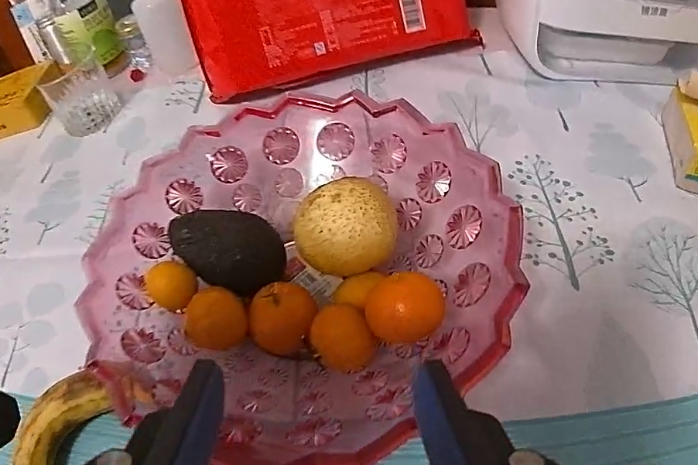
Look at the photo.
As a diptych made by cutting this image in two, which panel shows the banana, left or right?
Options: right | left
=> left
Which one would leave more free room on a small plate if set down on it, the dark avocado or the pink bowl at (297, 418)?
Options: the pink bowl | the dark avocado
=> the dark avocado
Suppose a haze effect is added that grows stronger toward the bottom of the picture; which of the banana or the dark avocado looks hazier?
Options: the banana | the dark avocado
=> the banana
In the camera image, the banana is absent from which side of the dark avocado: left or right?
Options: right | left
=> right
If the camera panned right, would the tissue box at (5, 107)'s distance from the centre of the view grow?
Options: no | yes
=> yes
